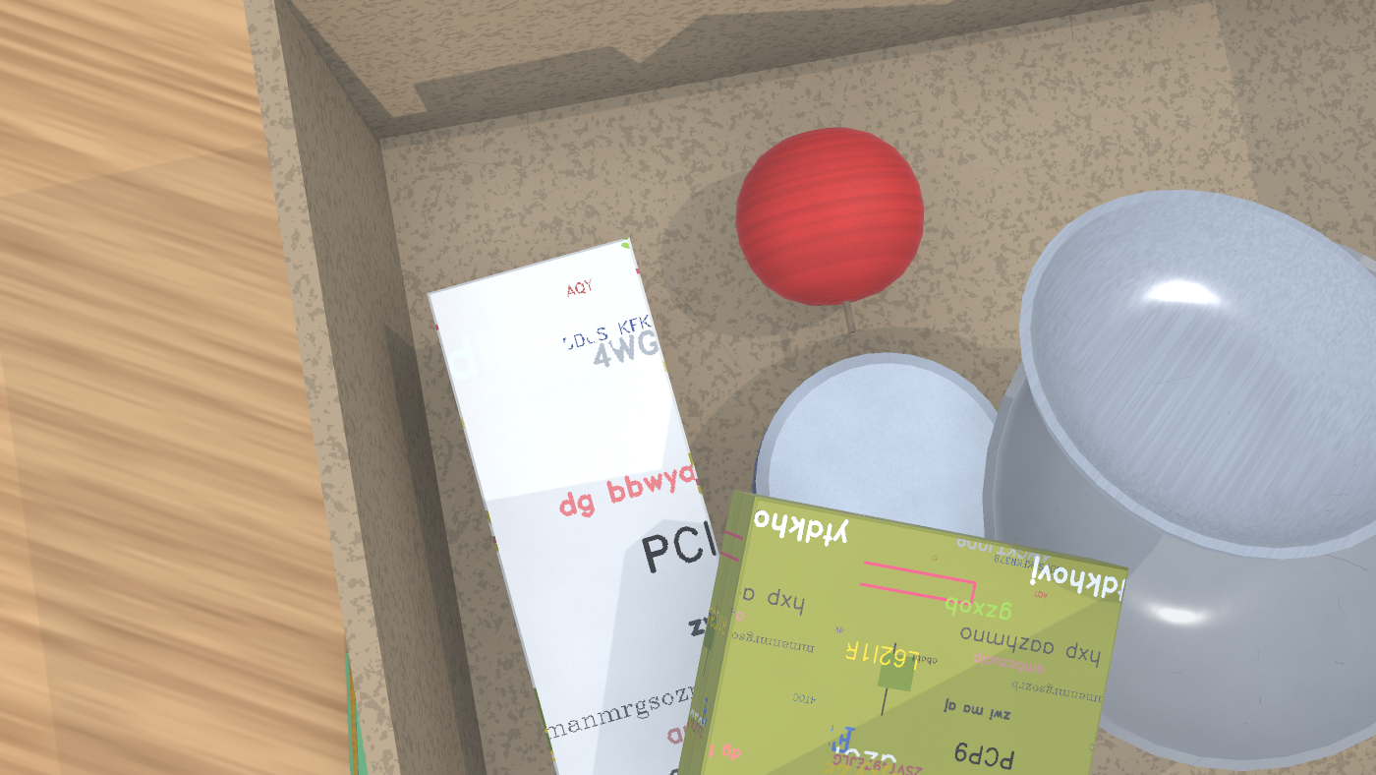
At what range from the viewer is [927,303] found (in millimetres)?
626

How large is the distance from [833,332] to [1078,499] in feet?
0.358

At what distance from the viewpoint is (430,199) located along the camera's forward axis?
0.630 meters

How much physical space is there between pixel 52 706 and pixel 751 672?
27.1 cm

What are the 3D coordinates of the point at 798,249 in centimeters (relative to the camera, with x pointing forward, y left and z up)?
(57.2, -3.5, 4.3)

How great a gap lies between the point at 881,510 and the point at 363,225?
18.5 cm

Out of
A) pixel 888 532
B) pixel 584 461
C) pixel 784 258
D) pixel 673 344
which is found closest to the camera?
pixel 888 532

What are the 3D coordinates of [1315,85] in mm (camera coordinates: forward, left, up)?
(634, -218, 105)

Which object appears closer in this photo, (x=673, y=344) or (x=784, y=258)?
(x=784, y=258)

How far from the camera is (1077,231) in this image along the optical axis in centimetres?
49.9

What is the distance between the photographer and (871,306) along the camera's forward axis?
62.6cm

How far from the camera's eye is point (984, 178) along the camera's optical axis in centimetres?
63.1

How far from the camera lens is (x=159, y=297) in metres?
0.629

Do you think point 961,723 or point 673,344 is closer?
point 961,723

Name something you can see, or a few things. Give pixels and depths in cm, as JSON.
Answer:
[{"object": "bowl", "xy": [1210, 371], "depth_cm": 50.7}]

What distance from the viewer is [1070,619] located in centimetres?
49.2

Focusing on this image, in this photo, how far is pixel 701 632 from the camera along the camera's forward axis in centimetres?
52.2

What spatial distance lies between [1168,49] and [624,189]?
19.5cm
